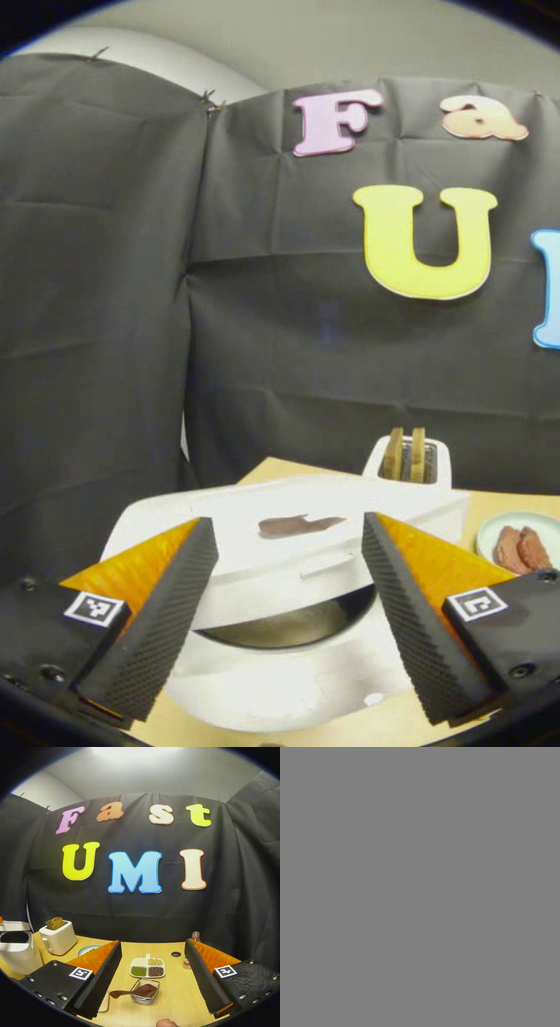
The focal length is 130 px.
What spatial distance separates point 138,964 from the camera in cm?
46.6

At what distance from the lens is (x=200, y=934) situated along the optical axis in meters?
0.715

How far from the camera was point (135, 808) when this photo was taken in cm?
83.4

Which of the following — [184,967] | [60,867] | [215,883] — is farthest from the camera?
[60,867]

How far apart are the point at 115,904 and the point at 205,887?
58.6 cm

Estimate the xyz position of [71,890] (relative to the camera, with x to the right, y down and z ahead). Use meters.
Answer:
(-0.514, 0.029, 0.829)

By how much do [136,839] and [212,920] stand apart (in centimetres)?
79.8

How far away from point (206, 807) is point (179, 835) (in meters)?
0.527

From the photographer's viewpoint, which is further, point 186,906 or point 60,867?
point 60,867

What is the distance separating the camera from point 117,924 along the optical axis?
79.0cm

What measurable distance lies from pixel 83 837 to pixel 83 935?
0.851m

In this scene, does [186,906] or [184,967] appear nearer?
[184,967]

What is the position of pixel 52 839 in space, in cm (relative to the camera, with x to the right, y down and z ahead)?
(-79.1, -47.2, 82.8)

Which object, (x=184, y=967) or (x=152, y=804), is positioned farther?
(x=152, y=804)

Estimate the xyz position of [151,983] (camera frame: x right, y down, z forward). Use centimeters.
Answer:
(3.2, 40.9, 33.1)

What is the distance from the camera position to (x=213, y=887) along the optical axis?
0.710 meters

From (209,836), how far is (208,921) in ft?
2.264

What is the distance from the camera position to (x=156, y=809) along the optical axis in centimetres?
82.2

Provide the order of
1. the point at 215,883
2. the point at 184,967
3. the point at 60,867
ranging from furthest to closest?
the point at 60,867, the point at 215,883, the point at 184,967

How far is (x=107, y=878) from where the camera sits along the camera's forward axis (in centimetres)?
80.7

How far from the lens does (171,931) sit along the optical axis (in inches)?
29.05

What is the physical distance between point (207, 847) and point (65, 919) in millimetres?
1229

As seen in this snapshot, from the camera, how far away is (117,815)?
82.9 cm
